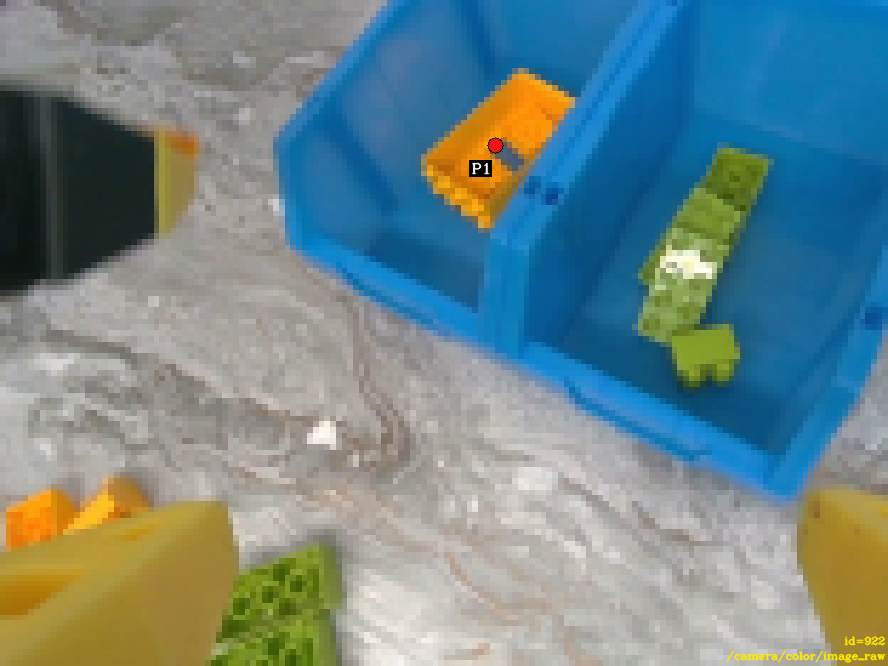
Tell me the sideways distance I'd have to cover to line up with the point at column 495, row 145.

left 0.4 in

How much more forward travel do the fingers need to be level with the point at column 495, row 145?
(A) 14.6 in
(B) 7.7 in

(A) 14.6 in

